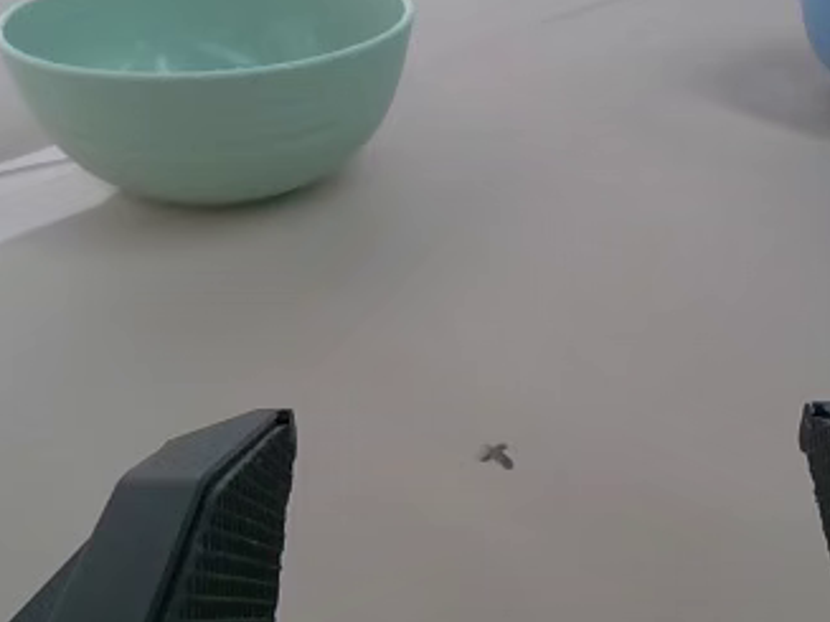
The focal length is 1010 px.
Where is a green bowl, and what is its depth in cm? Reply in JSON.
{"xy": [293, 87], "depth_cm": 30.4}
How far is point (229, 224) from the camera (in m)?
0.330
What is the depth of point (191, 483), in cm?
7.8
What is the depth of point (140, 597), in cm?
6.7
